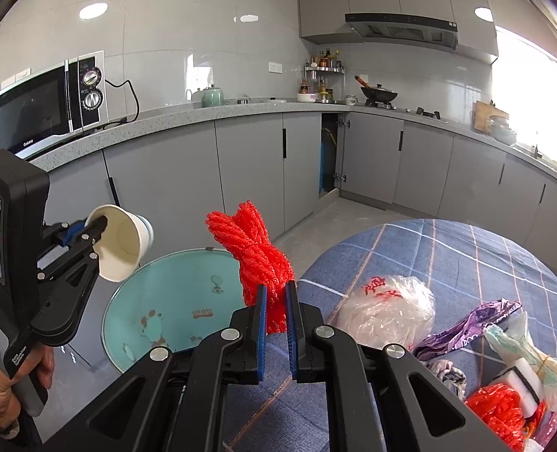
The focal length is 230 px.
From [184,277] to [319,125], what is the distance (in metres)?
1.228

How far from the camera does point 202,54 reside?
106.8 cm

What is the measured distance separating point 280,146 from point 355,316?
1006mm

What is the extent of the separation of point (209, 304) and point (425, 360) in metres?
0.338

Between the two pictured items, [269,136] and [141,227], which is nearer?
[141,227]

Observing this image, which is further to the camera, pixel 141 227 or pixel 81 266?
pixel 141 227

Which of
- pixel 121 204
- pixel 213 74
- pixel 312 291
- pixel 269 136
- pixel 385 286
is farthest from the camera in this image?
pixel 213 74

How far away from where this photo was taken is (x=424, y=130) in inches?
49.64

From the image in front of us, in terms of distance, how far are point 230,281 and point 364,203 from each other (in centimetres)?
168.2

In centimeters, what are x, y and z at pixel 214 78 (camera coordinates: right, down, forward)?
(-40.0, -94.3, 121.1)

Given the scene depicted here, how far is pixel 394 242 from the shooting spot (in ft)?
1.015

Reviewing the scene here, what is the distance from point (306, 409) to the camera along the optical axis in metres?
0.125

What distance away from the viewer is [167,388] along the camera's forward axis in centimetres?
5.2

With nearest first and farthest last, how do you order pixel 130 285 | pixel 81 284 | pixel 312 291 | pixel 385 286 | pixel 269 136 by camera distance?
pixel 81 284, pixel 385 286, pixel 312 291, pixel 130 285, pixel 269 136

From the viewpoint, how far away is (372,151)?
1.575 meters

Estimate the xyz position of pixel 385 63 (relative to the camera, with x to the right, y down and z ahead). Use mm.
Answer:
(1006, -1513, 1571)

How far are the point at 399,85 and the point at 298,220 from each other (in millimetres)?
1610

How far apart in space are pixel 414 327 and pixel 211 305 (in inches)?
12.84

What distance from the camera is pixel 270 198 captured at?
3.700 ft

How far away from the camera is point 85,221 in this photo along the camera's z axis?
0.538 ft

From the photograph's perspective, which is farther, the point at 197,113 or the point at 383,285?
the point at 197,113

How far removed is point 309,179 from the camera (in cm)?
138.5

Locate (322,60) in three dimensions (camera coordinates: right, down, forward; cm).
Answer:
(43.4, -159.2, 176.1)
